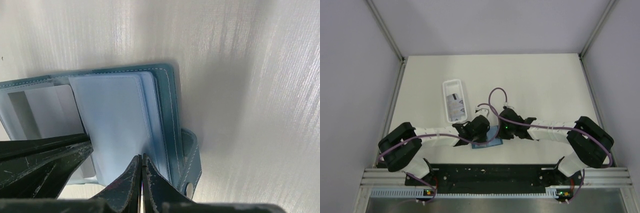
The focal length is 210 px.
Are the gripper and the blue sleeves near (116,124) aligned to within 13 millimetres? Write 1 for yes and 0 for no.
0

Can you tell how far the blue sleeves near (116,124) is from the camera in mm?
145 millimetres

